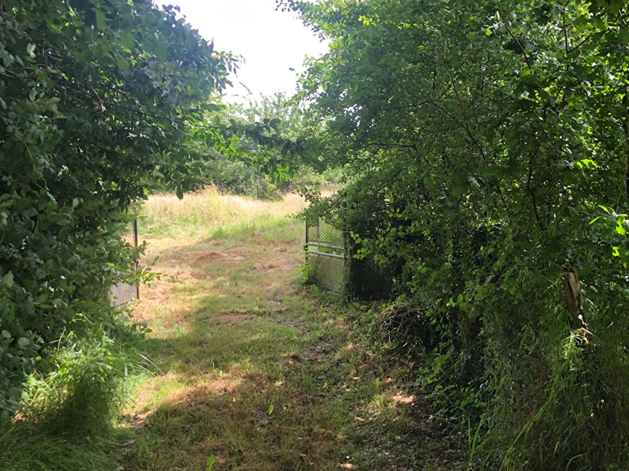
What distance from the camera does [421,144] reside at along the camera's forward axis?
3.93 m

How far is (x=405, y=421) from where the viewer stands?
4151 mm

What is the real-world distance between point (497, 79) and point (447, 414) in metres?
2.79

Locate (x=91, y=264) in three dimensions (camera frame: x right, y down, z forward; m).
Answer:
(-1.74, 0.23, 3.92)

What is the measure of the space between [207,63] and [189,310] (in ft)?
15.2

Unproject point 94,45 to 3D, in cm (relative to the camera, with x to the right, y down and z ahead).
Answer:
(-141, -122, 317)

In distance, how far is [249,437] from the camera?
3995mm

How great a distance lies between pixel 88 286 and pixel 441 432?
3660mm

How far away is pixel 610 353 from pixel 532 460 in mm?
780

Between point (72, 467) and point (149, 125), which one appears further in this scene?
point (149, 125)

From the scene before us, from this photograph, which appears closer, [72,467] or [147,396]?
[72,467]

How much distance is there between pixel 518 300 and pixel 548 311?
1.14ft

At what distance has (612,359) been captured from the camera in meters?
2.45

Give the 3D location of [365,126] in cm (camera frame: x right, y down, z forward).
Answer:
(48, -102, 449)

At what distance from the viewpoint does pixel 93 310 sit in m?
4.37

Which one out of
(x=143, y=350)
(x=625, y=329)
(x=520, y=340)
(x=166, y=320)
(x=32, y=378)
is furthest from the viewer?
(x=166, y=320)

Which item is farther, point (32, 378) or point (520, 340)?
point (32, 378)

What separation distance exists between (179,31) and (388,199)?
3565 mm

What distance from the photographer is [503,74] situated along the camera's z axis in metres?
3.05

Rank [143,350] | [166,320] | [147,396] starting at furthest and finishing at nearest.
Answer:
[166,320]
[143,350]
[147,396]

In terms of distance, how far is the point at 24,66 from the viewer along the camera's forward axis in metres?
3.07

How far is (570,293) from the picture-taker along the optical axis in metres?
2.69

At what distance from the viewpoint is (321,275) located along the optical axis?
9.44m
